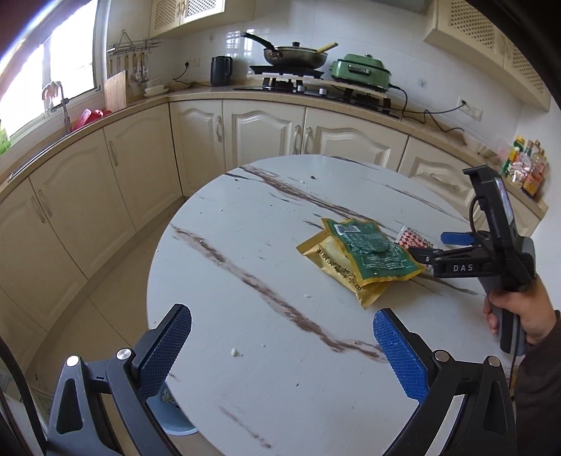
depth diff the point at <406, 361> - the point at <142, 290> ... -96.9 centimeters
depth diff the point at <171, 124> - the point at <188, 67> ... -20.7 centimeters
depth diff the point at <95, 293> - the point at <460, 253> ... 72.3 centimeters
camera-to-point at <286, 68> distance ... 86.1 centimeters
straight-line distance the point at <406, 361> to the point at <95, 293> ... 145.6 centimeters
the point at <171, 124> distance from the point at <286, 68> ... 77.0 centimeters
